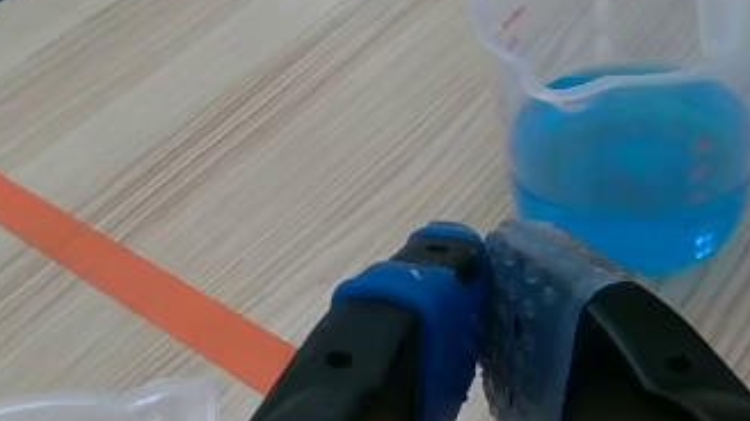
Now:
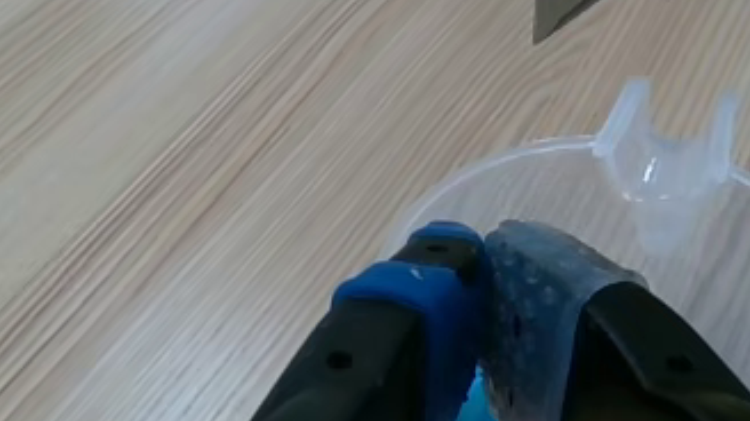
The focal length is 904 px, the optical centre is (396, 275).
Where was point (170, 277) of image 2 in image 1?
[336, 83]
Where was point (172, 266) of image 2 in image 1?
[338, 77]
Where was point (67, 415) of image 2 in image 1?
[256, 161]
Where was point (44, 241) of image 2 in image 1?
[246, 62]
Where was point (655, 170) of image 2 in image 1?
out of view
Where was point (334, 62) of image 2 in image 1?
out of view
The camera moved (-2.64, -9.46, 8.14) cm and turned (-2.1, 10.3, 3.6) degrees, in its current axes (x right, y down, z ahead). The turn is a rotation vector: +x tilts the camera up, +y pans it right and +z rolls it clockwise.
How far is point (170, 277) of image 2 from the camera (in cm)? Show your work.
Same point in image 1: (336, 83)
Lens distortion: small
With the camera's turn undone = (336, 83) rotated by (2.1, -10.3, -3.6) degrees = (154, 51)
Parallax in y = 51 - 277 = -226 px
Pixels from centre = 51 - 275 = -224 px
Depth = (focal length * move down - pixels from centre * move ahead) / parallax = (904 * (-9.46) - (-224) * 8.14) / (-226) = (-8551.84 - (-1823.36)) / (-226) = -6728.48 / (-226) = 29.8 cm
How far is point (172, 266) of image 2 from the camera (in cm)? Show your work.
Same point in image 1: (338, 77)
Lens distortion: small
With the camera's turn undone = (338, 77) rotated by (2.1, -10.3, -3.6) degrees = (156, 45)
Parallax in y = 45 - 266 = -221 px
Pixels from centre = 45 - 275 = -230 px
Depth = (focal length * move down - pixels from centre * move ahead) / parallax = (904 * (-9.46) - (-230) * 8.14) / (-221) = (-8551.84 - (-1872.2)) / (-221) = -6679.64 / (-221) = 30.2 cm
